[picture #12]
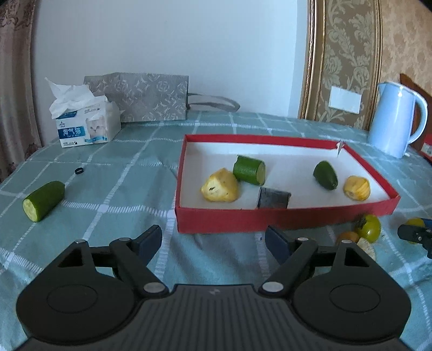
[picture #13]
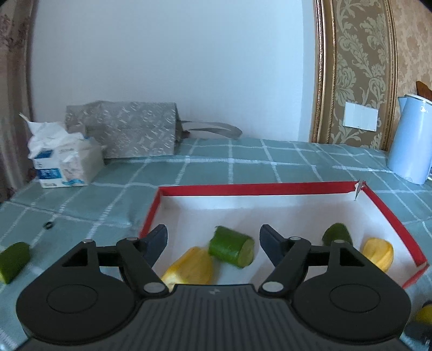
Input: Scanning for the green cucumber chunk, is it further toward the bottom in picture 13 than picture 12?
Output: Yes.
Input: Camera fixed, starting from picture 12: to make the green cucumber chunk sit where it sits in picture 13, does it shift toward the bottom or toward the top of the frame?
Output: Toward the bottom.
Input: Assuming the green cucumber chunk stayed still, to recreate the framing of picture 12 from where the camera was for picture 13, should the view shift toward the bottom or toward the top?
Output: Toward the bottom.
